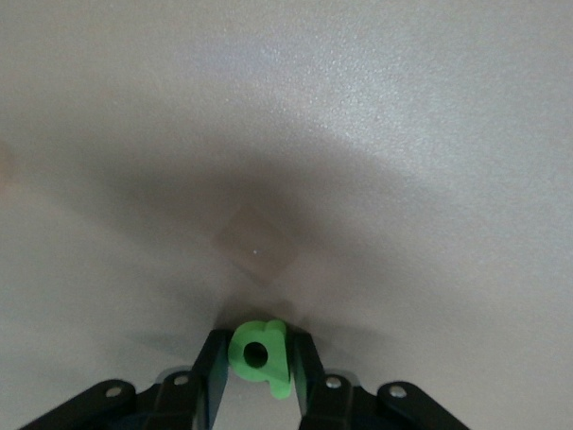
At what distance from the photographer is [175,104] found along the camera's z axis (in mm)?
139

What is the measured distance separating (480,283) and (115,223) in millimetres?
150

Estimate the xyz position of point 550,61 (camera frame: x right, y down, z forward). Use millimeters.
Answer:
(94, -55, 130)

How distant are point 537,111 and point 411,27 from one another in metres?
0.056

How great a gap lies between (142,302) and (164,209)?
0.043 meters

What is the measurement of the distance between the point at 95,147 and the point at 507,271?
0.560 ft

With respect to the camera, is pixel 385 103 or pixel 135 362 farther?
pixel 135 362

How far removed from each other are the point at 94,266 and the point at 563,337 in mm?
198

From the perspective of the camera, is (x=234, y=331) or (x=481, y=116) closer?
(x=481, y=116)

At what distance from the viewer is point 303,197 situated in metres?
0.143

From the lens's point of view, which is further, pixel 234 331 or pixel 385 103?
pixel 234 331

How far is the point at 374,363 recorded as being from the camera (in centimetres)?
15.6

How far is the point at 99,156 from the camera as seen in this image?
14.4 centimetres

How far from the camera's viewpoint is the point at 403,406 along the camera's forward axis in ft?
0.335

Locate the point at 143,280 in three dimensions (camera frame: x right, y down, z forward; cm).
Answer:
(-6.0, 2.7, 15.3)

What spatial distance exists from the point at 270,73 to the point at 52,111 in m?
0.086

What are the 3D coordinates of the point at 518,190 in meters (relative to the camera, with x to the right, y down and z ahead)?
(0.089, -0.009, 0.139)

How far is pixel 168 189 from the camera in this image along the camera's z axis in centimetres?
14.5

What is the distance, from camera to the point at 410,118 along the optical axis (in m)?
0.136

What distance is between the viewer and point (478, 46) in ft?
0.427

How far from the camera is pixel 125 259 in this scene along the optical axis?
5.97 inches
